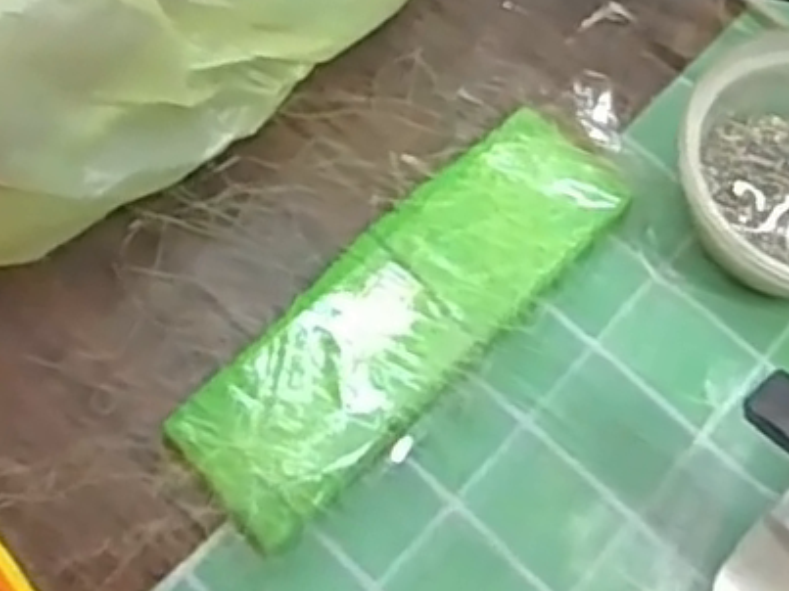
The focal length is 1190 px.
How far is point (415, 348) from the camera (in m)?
0.416
